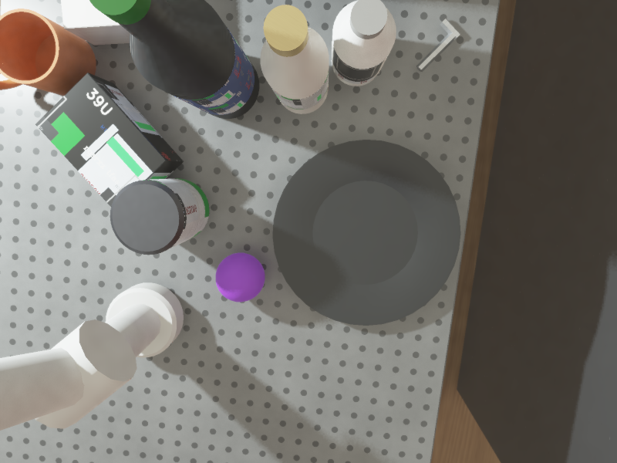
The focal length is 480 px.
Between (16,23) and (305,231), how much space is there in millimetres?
375

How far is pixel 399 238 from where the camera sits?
1.863 feet

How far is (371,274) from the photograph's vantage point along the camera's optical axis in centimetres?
57.4

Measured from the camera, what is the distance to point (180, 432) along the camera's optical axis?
61.3cm

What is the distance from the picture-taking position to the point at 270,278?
584 mm

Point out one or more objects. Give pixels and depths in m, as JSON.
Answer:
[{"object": "bottle", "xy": [187, 53], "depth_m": 0.341}, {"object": "hex key", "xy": [440, 45], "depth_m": 0.535}, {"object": "can", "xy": [158, 214], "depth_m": 0.467}]

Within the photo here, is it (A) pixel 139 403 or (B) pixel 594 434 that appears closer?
(A) pixel 139 403

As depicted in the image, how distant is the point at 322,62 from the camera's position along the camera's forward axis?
1.326ft

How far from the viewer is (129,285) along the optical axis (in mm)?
591

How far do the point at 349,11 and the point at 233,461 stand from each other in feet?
1.772

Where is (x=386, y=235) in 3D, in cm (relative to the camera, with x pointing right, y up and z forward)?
(9.2, -0.5, 56.8)

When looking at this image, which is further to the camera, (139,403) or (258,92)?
(139,403)

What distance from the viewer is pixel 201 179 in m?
0.572

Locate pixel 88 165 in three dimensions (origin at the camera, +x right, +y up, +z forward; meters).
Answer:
(-0.234, 0.070, 0.511)

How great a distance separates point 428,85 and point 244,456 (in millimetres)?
508

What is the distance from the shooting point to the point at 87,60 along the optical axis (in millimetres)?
540

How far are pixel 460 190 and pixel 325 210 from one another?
6.24 inches

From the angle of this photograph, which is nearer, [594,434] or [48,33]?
[48,33]
